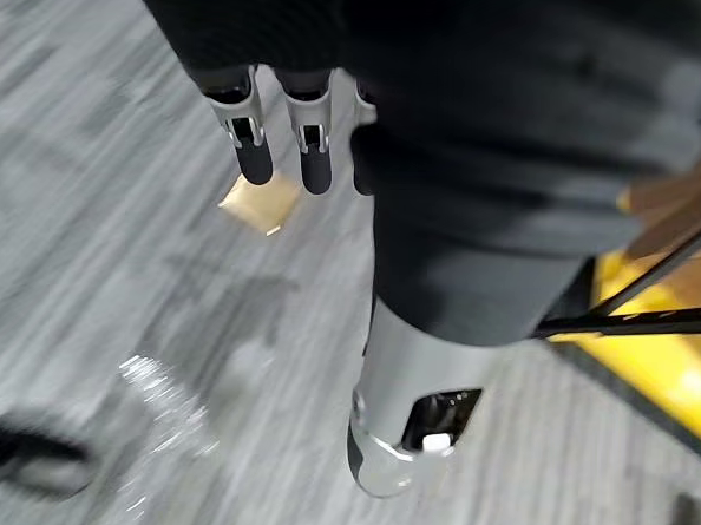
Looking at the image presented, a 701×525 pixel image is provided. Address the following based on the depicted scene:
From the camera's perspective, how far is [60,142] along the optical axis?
692mm

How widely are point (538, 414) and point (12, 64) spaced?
4.445 feet

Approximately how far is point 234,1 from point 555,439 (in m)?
1.051

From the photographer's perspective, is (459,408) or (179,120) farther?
(179,120)

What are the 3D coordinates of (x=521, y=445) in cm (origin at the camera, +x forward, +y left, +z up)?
(80.3, -39.6, -42.5)

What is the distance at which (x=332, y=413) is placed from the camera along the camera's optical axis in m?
0.703

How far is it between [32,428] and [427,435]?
700 mm

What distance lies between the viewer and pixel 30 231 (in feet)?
2.016

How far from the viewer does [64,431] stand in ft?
1.828

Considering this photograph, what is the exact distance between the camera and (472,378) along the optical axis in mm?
83

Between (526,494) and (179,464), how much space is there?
0.737 meters

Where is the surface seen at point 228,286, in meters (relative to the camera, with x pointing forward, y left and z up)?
(0.698, 0.236, -0.046)

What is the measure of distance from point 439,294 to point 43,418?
2.380 ft

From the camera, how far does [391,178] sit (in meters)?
0.063

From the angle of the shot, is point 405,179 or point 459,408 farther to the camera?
point 459,408

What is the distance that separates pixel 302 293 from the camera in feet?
2.452

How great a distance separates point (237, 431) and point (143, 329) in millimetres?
241

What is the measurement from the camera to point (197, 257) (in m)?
0.700

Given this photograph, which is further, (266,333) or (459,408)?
(266,333)

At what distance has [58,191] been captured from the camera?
65.5 cm

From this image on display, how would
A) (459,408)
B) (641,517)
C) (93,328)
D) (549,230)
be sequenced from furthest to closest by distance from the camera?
(641,517) → (93,328) → (459,408) → (549,230)

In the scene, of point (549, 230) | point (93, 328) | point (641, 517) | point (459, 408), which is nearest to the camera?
point (549, 230)

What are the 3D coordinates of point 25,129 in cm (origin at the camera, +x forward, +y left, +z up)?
(68.0, 59.7, 24.4)
